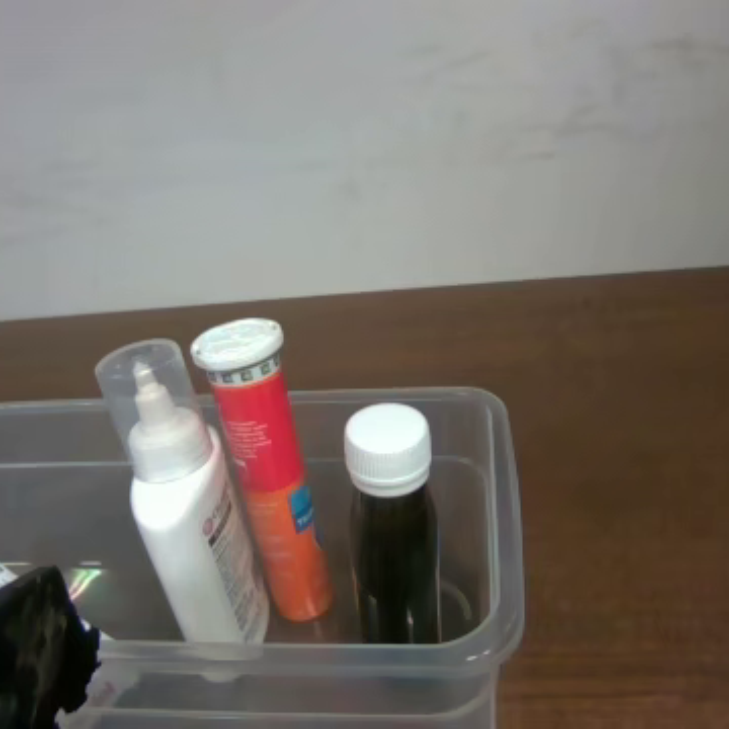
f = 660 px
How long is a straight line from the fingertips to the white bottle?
around 0.154 m
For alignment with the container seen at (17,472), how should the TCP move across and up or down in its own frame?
left 0.182 m; down 0.111 m
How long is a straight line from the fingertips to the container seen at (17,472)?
around 0.289 m
